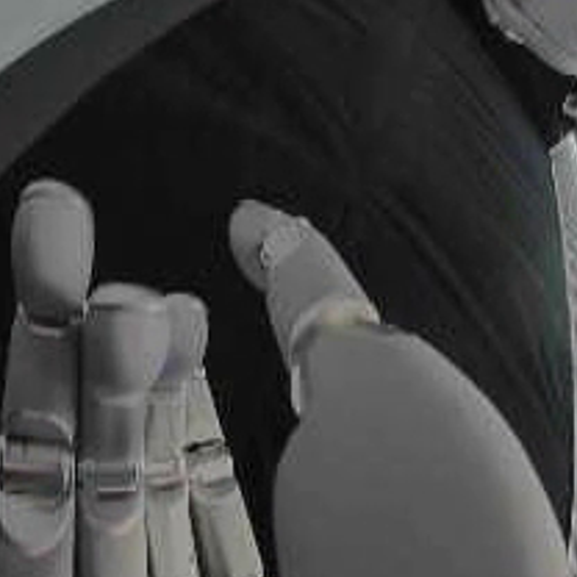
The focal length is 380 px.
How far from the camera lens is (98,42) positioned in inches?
9.14

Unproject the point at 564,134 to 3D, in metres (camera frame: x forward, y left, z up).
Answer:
(2.427, -2.104, 1.034)

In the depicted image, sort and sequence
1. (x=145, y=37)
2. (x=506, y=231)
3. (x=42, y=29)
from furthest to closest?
1. (x=506, y=231)
2. (x=145, y=37)
3. (x=42, y=29)

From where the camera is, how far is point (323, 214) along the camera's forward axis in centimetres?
85.1

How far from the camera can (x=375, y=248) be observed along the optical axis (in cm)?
90.4

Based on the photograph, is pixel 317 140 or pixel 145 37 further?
pixel 317 140

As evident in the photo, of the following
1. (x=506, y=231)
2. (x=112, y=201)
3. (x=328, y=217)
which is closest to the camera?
(x=112, y=201)

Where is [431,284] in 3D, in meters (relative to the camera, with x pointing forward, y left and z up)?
(0.972, -0.381, 0.017)

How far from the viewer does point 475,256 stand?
3.803ft

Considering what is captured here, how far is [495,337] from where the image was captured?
106.0 cm

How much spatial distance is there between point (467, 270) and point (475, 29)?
2115 mm

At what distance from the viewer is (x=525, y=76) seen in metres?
2.368

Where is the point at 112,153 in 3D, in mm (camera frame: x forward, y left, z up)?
(640, 318, 209)

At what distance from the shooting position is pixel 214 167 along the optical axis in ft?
2.446

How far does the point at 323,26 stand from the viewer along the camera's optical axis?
3.874ft

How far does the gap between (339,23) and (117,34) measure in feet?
3.970

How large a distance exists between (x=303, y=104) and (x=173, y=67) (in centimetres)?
34.3

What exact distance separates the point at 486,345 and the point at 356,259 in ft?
1.619

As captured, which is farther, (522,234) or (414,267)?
(522,234)

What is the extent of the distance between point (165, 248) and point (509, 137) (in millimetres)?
1958

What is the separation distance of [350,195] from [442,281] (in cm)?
32.5

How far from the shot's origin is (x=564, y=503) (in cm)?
98.5
